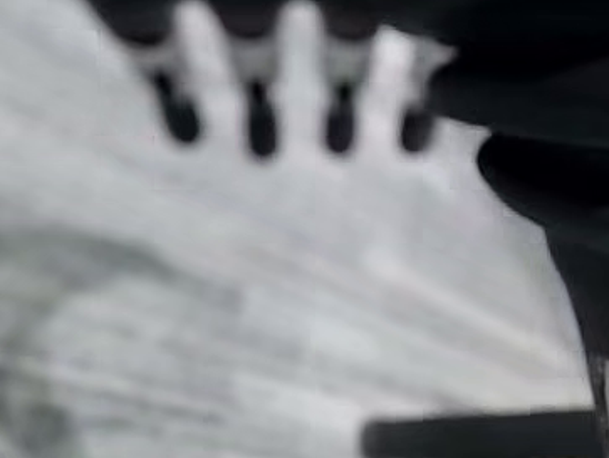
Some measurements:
Which one is deeper in the image, the surface at (574, 292) or the surface at (339, 67)? -> The surface at (339, 67), by depth.
Depth reading at the surface at (240, 57)? No need to be exact. -> The depth is 5 inches.
How much distance separates the camera from the surface at (566, 208)? No need to be exact. -> Around 3 inches.
